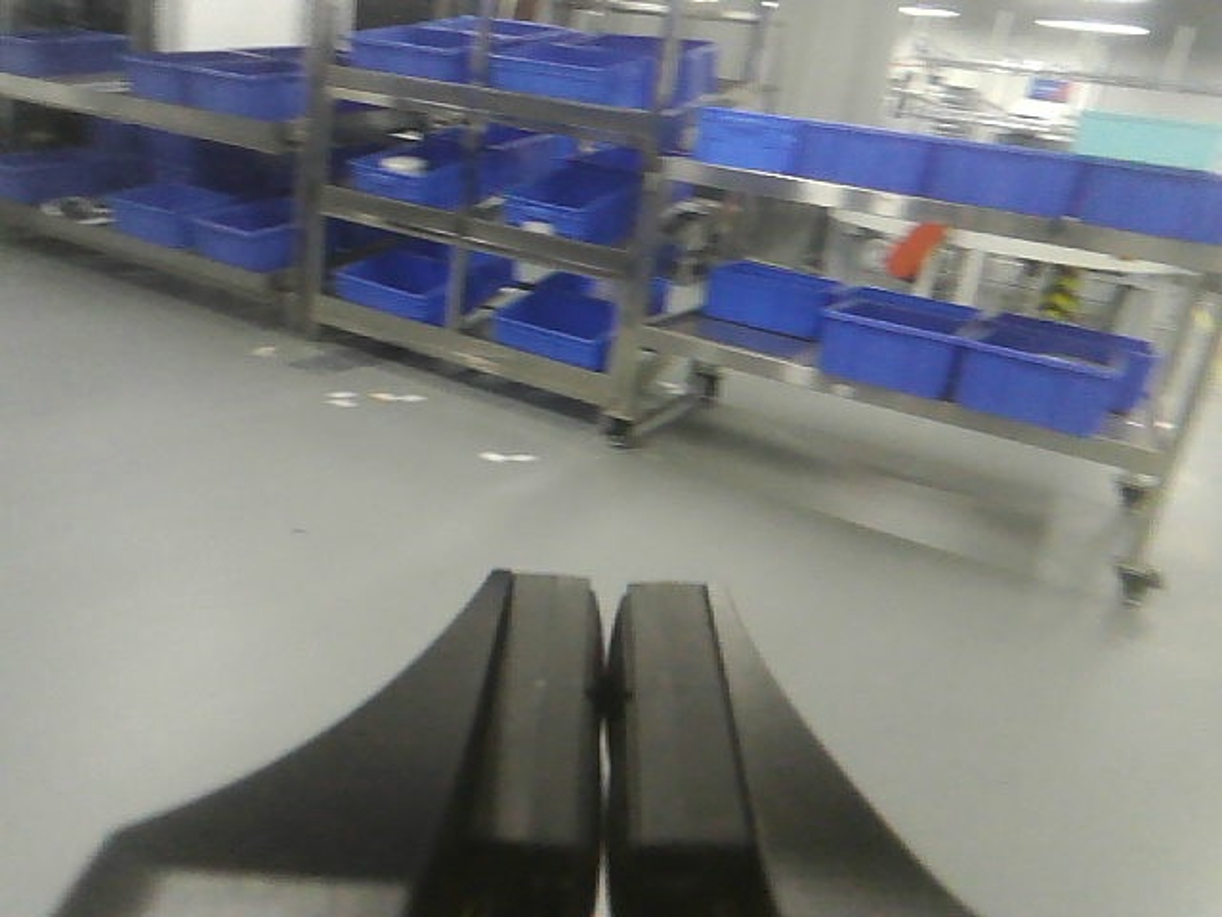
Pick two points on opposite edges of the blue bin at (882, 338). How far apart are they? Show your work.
Physical size ~ 33.6 cm
Opposite edges: (823, 325), (959, 355)
Size in pixels = sqrt((959 - 823)**2 + (355 - 325)**2) = 139 px
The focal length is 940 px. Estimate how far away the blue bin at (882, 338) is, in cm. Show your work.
Distance = focal length * physical size / size in pixels = 940 * 33.6 / 139 = 227.2 cm
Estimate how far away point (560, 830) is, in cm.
7.7
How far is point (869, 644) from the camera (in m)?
2.005
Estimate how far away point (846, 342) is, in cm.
225.2
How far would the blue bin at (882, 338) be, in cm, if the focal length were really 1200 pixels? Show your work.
Distance = focal length * physical size / size in pixels = 1200 * 33.6 / 139 = 290.1 cm
